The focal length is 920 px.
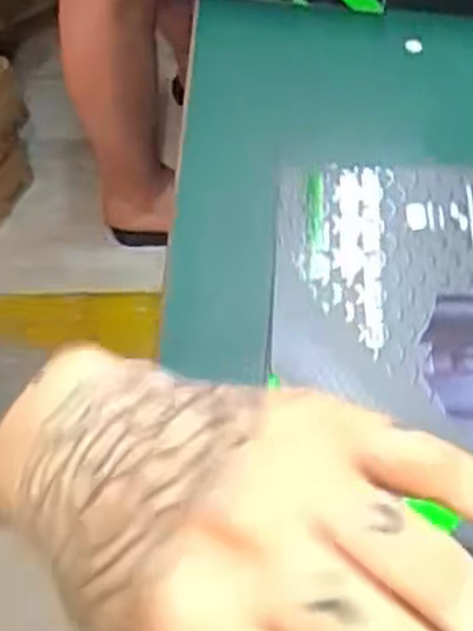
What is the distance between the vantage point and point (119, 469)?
0.238 metres

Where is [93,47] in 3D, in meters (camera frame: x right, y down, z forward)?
(-0.175, -0.327, 1.098)

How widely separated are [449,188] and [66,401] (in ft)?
0.620

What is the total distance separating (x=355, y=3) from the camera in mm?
574

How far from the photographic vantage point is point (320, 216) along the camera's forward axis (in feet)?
1.224

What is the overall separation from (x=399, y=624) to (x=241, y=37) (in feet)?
1.644

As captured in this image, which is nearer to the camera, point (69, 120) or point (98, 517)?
point (98, 517)

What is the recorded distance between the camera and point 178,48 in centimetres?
102.0

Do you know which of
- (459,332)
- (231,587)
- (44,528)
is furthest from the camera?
(459,332)

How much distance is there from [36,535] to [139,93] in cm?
94.9

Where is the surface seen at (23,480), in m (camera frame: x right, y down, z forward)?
(-0.057, 0.044, 0.263)

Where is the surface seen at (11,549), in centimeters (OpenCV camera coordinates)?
(-25.6, 26.3, 111.8)

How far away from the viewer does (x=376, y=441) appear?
228 millimetres

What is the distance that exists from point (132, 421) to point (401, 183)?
0.179 m

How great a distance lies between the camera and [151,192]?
4.254 feet

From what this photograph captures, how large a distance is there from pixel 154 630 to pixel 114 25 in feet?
3.035

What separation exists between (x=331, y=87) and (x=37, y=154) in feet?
2.947

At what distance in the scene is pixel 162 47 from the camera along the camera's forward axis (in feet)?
3.362

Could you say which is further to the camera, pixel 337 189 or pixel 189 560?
pixel 337 189

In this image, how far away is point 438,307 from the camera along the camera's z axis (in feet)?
1.146

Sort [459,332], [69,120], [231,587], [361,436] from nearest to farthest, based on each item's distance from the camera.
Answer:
1. [231,587]
2. [361,436]
3. [459,332]
4. [69,120]

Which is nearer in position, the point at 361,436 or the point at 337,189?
the point at 361,436

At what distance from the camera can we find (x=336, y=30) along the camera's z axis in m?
0.597
